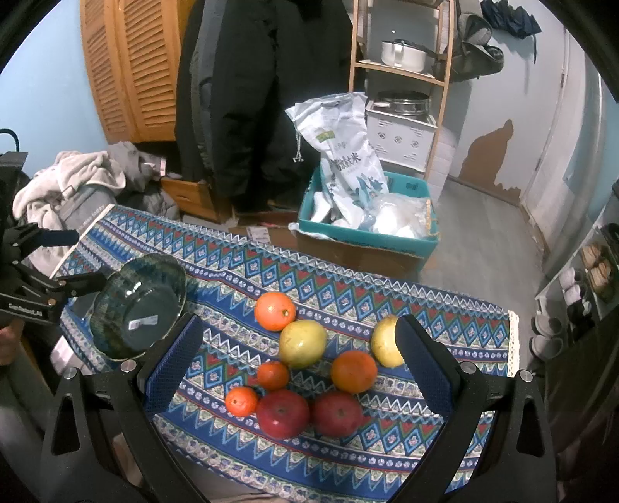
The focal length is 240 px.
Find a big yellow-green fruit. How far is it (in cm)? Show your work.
Pixel: (304, 337)
Opposite edges: (279, 344), (326, 344)
Size in pixels = 326 − 279 = 47 px
Real size ≈ 6.5 cm
Depth = focal length × real size ÷ size in pixels = 240 × 6.5 ÷ 47 = 33.2 cm
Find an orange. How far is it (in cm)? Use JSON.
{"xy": [353, 369], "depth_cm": 29.0}
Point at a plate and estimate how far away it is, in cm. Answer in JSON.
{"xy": [140, 301], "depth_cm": 41.3}
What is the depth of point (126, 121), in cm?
76.0
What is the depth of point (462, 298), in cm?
37.1
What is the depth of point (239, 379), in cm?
31.8
